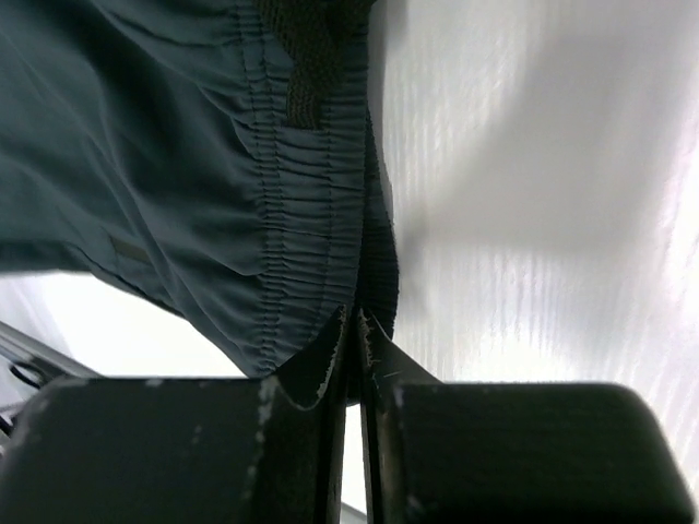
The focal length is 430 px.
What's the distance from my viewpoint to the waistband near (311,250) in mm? 209
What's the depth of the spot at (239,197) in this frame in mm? 225
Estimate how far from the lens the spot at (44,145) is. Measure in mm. 296
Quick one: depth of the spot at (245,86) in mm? 194
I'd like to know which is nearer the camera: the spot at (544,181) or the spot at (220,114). spot at (544,181)
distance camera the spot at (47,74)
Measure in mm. 246
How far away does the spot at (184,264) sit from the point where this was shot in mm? 258
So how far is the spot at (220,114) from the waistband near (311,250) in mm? 86
